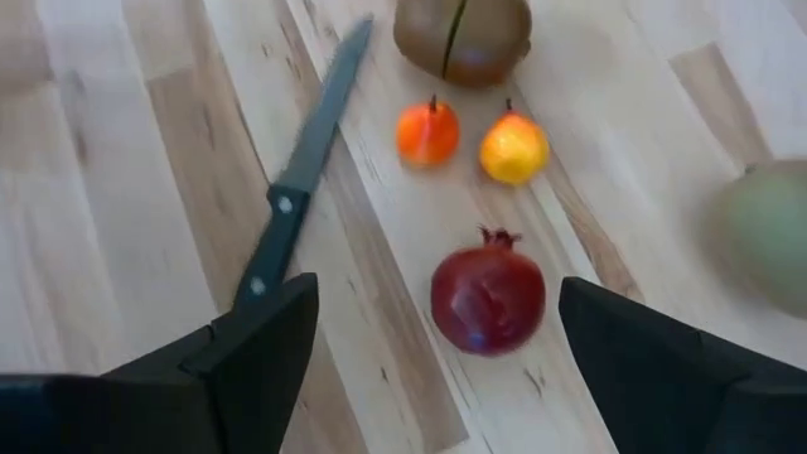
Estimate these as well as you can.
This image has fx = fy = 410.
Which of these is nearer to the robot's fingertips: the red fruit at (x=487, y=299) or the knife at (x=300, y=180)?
The red fruit.
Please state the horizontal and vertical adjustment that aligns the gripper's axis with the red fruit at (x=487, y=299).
Right 2.1 cm, down 2.3 cm.
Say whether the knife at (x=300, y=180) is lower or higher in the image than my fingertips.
Higher.
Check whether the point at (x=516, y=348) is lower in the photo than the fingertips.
Yes.
